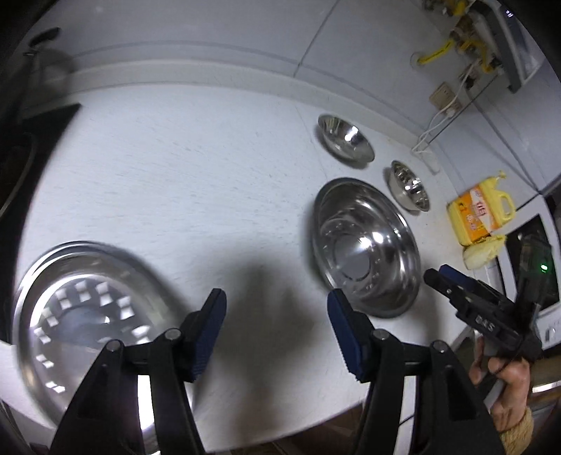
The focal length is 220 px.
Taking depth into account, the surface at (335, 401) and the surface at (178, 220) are 0.25 meters apart.
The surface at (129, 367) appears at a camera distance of 0.06 meters.
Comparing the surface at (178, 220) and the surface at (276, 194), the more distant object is the surface at (276, 194).
